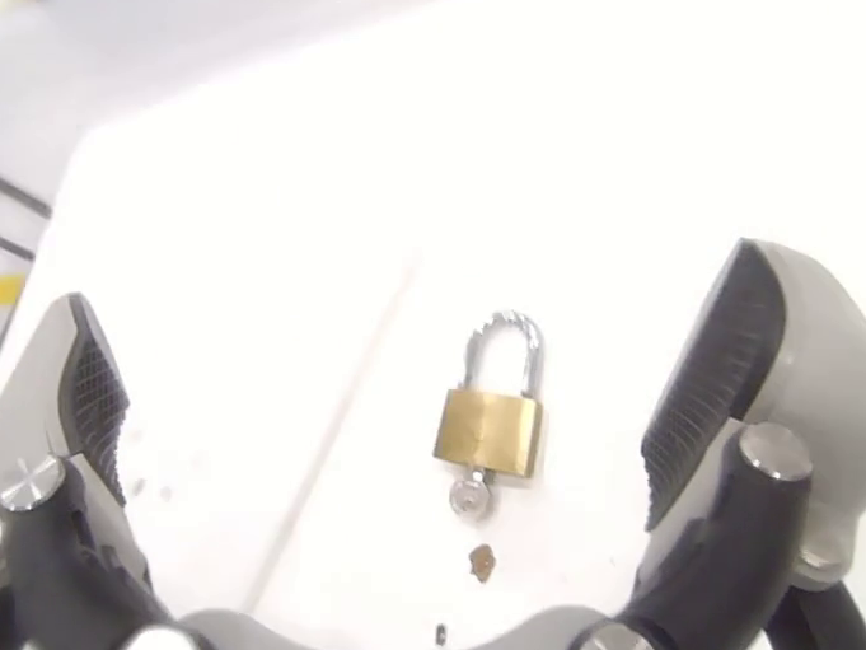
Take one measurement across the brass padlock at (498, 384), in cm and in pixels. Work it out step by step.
Real size ≈ 9.6 cm
Endpoints: (472, 517), (513, 311)
Apparent size = sqrt((513 - 472)^2 + (517 - 311)^2) = 210 px
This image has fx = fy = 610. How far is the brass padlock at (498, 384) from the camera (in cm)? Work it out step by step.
Distance = focal length * real size / apparent size = 610 * 9.6 / 210 = 27.9 cm
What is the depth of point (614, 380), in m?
0.263
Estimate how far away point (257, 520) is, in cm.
31.4
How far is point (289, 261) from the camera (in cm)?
38.6
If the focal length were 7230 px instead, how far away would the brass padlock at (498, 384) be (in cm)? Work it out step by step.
Distance = focal length * real size / apparent size = 7230 * 9.6 / 210 = 330.5 cm
